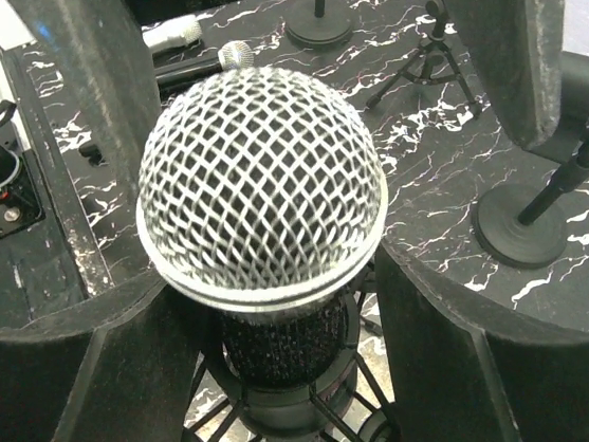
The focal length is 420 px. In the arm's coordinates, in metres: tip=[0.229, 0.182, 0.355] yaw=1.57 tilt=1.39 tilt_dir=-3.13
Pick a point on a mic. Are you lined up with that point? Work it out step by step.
Mic: pixel (261, 208)
Spot straight below the gripper: (292, 247)
Offset right in the picture: about -0.002 m
Offset up in the picture: about -0.020 m, ignoring height (the point only appears above the landing spot because of the viewpoint)
Picture right, in the arm's axes = (cos(yaw), sin(yaw)) = (cos(1.57), sin(1.57)) = (0.001, 1.000)
Picture up, in the arm's axes = (-sin(yaw), cos(yaw)) = (-1.000, 0.001)
Move = offset right * picture right + offset up * picture up = -0.002 * (0.001, 1.000) + (-0.020) * (-1.000, 0.001) = (0.020, -0.002) m
New position = tip + move = (0.229, 0.182) + (0.020, -0.002) = (0.249, 0.180) m
Distance to move = sqrt(0.020^2 + (-0.002)^2) = 0.02010 m
Lined up (within 0.02 m)? 0.02010 >= 0.02, so no
